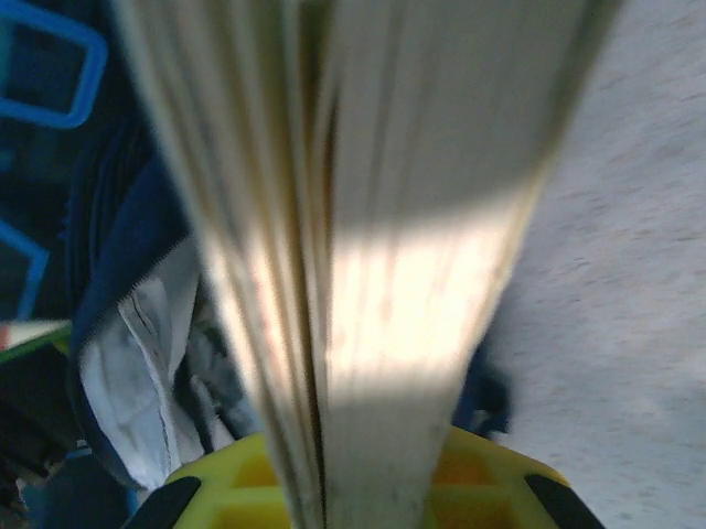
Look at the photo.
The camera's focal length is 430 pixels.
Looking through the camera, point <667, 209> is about 22.8 centimetres away.
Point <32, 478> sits 21.5 centimetres from the camera.
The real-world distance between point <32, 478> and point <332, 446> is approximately 23.5 centimetres.
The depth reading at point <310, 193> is 5.7 centimetres.
